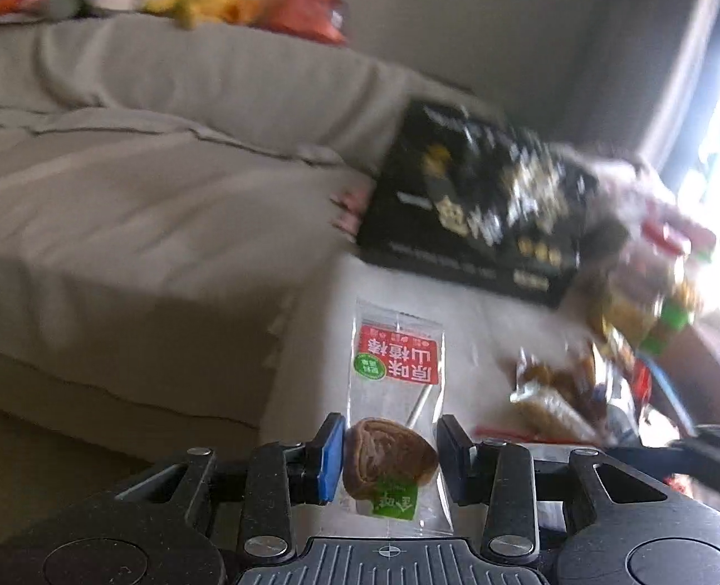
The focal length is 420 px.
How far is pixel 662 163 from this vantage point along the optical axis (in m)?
0.762

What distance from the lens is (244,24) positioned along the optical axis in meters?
0.848

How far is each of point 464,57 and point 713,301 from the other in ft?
3.057

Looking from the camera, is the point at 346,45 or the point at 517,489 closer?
the point at 517,489

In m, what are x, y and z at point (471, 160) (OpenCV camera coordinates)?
(0.105, -0.128, 0.377)

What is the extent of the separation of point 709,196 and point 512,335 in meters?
2.946

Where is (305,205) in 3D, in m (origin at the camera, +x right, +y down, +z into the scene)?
(-0.088, -0.140, 0.654)

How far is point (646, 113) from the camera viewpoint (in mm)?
723

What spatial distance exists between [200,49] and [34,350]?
75.4cm

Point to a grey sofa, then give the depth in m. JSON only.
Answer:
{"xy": [107, 179], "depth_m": 0.540}

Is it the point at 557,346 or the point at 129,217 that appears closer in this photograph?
the point at 557,346

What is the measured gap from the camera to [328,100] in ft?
2.969

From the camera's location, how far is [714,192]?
204.7 cm

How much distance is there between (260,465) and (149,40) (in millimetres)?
1084

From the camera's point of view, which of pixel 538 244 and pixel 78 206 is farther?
pixel 78 206

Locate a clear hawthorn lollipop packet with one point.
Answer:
(395, 396)

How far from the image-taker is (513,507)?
6.8cm

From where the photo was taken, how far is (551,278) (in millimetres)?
422

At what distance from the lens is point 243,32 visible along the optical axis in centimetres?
81.9
